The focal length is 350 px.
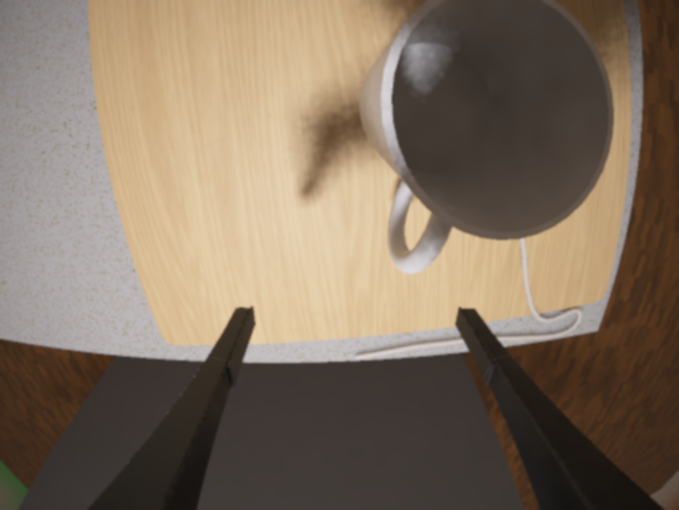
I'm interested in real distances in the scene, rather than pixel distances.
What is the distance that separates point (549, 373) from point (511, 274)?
150.9cm

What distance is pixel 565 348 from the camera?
1296 mm

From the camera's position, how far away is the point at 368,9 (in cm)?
17.1

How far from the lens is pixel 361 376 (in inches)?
27.89

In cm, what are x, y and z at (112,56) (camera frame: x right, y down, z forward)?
(-15.8, -13.8, 17.6)

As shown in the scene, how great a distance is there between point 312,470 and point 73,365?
1.61m

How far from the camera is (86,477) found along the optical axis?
42.6cm

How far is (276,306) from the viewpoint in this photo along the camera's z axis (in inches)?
9.97

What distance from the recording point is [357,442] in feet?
1.80

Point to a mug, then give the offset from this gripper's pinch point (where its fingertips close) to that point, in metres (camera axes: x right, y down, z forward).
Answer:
(487, 120), offset (0.087, -0.110, 0.058)

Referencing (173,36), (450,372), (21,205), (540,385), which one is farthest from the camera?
(540,385)

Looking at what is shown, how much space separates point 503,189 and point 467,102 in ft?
0.25

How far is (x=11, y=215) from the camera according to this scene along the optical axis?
0.725 ft

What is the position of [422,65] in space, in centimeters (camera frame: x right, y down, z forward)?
(5.0, -11.3, 18.2)

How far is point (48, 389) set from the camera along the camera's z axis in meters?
1.48

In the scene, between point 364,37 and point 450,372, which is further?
point 450,372

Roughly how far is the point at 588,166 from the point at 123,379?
915mm

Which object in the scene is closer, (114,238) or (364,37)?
(364,37)
